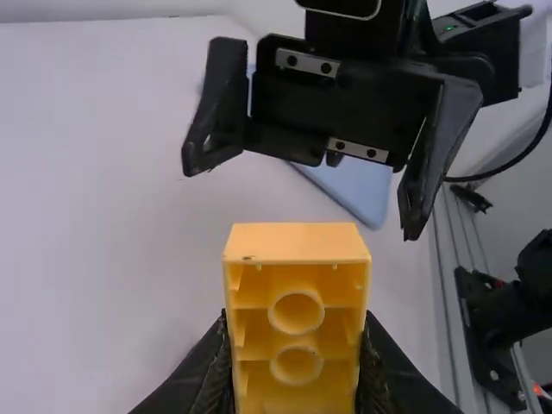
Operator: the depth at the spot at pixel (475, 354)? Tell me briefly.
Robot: Close to 42.4 centimetres.
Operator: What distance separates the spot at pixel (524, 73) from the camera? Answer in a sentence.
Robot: The camera is 22.5 centimetres from the spot at pixel (524, 73).
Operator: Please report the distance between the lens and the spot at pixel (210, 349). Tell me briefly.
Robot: Maybe 7.1 centimetres.
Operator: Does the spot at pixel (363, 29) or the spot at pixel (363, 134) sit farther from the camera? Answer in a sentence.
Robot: The spot at pixel (363, 134), it's more distant.
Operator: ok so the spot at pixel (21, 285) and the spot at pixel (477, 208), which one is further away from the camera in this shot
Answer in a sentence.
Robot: The spot at pixel (477, 208) lies farther out.
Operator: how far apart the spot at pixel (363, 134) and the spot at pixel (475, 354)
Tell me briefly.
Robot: Roughly 38.0 centimetres in a straight line.
